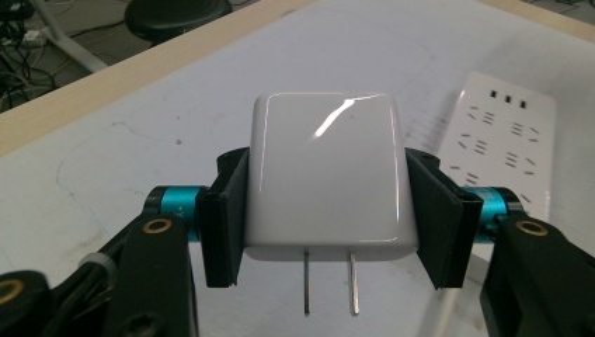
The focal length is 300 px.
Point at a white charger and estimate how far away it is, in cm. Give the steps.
Position in the image: (329, 209)
Opposite edges: (247, 200), (411, 205)
Size in pixels = sqrt((411 - 247)^2 + (205 - 200)^2) = 164 px
True size ≈ 5.1 cm
Depth = focal length * true size / size in pixels = 300 * 5.1 / 164 = 9.3 cm
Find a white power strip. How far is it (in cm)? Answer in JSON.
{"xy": [497, 148], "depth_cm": 26.8}
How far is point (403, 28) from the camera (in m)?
0.48
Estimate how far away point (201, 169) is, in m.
0.26
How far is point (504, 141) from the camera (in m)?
0.28
